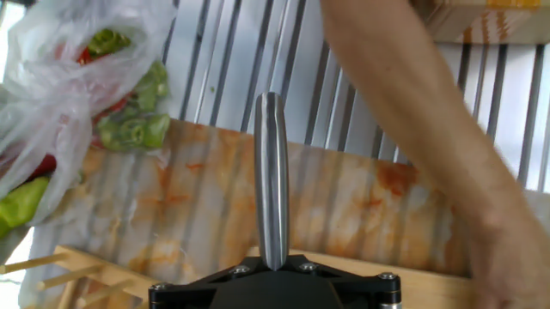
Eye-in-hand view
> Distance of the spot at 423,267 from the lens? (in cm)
43.3 cm.
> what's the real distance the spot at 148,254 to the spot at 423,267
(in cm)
31.9 cm.
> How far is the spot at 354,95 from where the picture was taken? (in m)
0.466 m.
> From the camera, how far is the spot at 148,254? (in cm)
46.8 cm.
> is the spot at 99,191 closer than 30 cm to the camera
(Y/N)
N.
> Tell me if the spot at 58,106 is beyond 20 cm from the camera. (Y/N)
Y.
